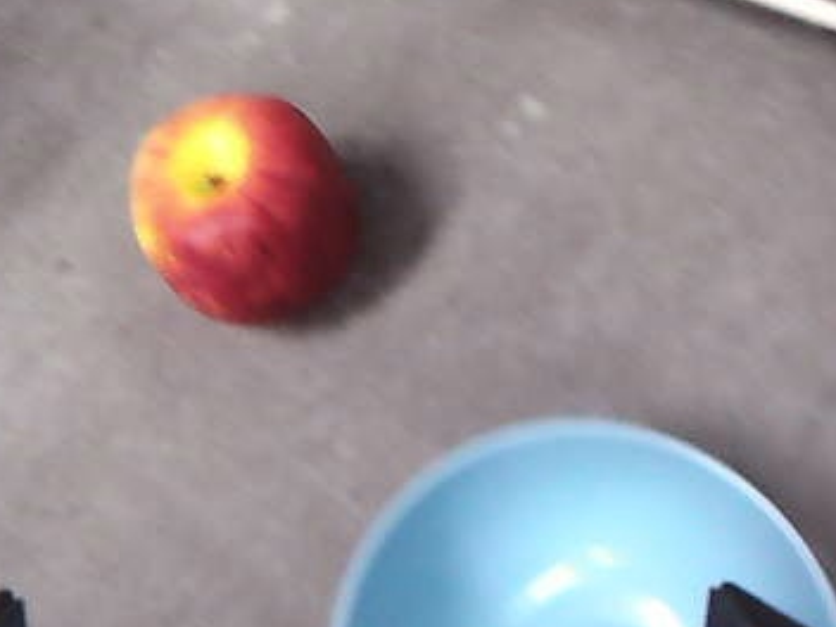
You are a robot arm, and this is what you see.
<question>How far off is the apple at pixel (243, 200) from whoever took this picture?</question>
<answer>33.1 centimetres</answer>
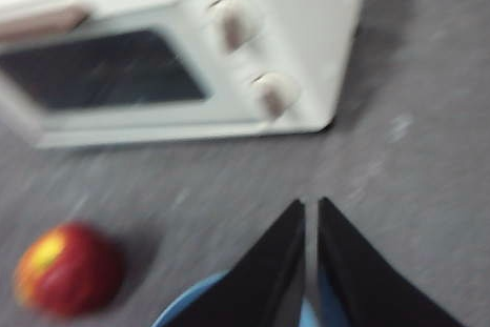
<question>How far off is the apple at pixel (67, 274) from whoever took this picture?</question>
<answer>35.6 centimetres</answer>
